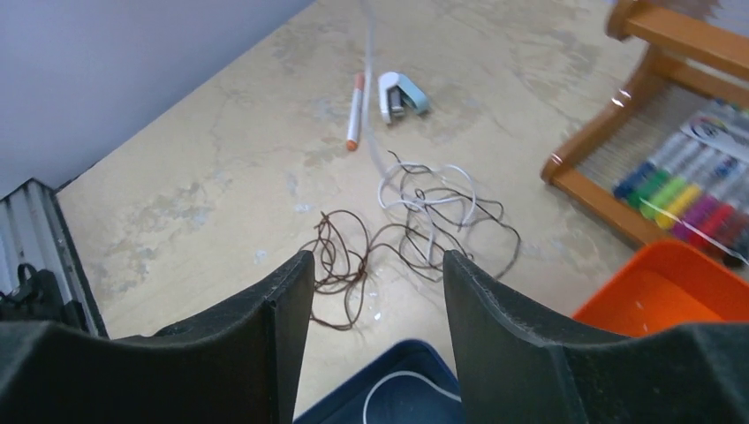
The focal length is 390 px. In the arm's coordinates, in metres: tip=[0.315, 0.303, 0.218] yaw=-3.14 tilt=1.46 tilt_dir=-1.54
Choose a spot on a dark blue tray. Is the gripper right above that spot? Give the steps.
Dark blue tray: pixel (404, 402)
Going straight down, the gripper lands at: (432, 349)
Offset right in the picture ≈ -0.033 m
Offset up in the picture ≈ -0.028 m
Picture right, in the arm's axes = (cos(yaw), sin(yaw)) = (cos(-3.14), sin(-3.14)) = (-1.000, -0.002)
Picture up, in the arm's axes = (-sin(yaw), cos(yaw)) = (0.002, -1.000)
Move = offset right × picture right + offset up × picture up = -0.033 × (-1.000, -0.002) + (-0.028) × (0.002, -1.000) = (0.033, 0.028) m
Goal = tip + move = (0.315, 0.303) + (0.033, 0.028) = (0.348, 0.331) m
Distance to move = √(0.033² + 0.028²) = 0.043 m
Lined up (within 0.02 m)? 0.043 ≥ 0.02, so no
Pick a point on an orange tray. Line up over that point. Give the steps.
Orange tray: pixel (672, 289)
Going straight down, the gripper lands at: (432, 349)
Offset right in the picture ≈ 0.187 m
Offset up in the picture ≈ 0.046 m
Picture right, in the arm's axes = (cos(yaw), sin(yaw)) = (cos(-3.14), sin(-3.14)) = (-1.000, -0.002)
Picture up, in the arm's axes = (-sin(yaw), cos(yaw)) = (0.002, -1.000)
Move = offset right × picture right + offset up × picture up = 0.187 × (-1.000, -0.002) + 0.046 × (0.002, -1.000) = (-0.187, -0.046) m
Goal = tip + move = (0.315, 0.303) + (-0.187, -0.046) = (0.128, 0.257) m
Distance to move = √((-0.187)² + (-0.046)²) = 0.193 m
Lined up before moving (within 0.02 m)? 0.193 ≥ 0.02, so no
